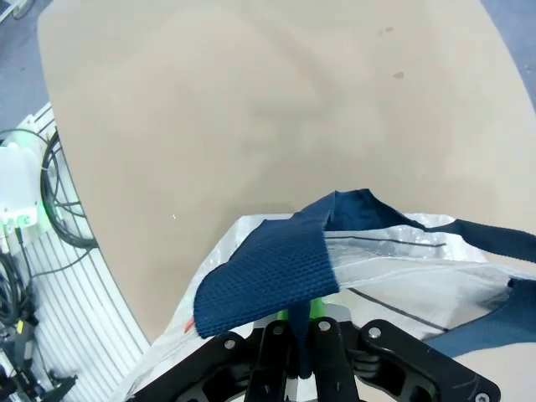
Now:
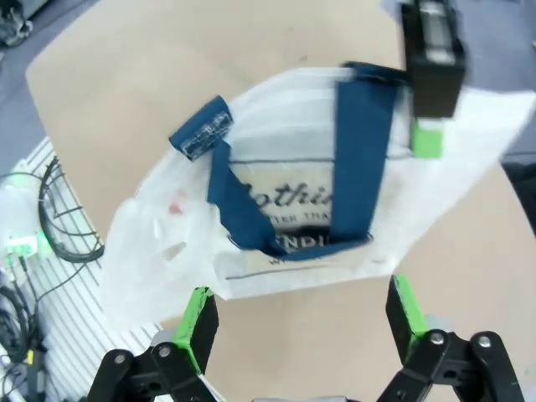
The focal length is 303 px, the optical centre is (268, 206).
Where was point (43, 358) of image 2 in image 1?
[34, 329]
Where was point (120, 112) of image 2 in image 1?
[144, 97]
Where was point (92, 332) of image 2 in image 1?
[87, 319]
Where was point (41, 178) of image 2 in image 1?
[47, 142]
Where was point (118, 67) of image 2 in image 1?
[151, 32]
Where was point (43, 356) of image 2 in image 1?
[34, 328]
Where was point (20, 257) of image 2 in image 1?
[16, 228]
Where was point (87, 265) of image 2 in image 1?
[90, 253]
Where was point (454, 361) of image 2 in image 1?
on the gripper
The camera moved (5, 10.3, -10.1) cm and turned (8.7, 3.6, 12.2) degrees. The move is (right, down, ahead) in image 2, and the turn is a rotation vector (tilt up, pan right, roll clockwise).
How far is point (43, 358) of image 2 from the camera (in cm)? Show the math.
In image 1: (34, 329)
Lens distortion: too large to triangulate
Depth by eye ~ 52.4 cm
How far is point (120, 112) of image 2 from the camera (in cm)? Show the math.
In image 1: (144, 97)
Lens distortion: too large to triangulate
Depth by eye ~ 41.6 cm
